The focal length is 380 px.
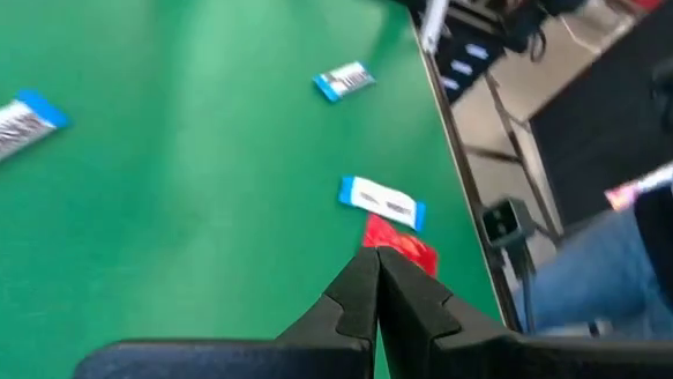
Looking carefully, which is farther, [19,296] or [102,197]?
[102,197]

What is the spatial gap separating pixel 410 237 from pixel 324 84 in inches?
7.75

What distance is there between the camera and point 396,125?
46.4 cm

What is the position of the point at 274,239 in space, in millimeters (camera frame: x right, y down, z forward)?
(-52, 42, 316)

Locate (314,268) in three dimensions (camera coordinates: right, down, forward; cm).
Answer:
(-1.9, 6.7, 31.8)

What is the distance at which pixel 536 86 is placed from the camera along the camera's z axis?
270.0 centimetres

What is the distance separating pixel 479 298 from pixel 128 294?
0.318m

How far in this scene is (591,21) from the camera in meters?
2.885

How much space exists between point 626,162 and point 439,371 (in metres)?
2.127

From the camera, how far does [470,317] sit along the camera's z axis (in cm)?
6.4

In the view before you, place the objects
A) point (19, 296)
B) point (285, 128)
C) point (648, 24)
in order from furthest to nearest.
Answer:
point (648, 24) → point (285, 128) → point (19, 296)

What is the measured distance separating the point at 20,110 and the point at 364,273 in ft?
1.016

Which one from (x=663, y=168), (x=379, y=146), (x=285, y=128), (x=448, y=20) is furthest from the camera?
(x=663, y=168)

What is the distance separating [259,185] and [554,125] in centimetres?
226.1

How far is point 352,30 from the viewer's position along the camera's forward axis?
20.76 inches

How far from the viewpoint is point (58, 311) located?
0.229m

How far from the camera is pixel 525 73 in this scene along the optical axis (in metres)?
2.723

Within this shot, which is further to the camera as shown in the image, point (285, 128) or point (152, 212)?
point (285, 128)

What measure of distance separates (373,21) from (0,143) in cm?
47.1

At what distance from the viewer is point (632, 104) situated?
1728 mm

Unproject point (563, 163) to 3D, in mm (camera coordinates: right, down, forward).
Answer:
(1254, -143, 2023)

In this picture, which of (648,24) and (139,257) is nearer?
(139,257)

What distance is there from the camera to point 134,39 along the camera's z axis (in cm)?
35.8
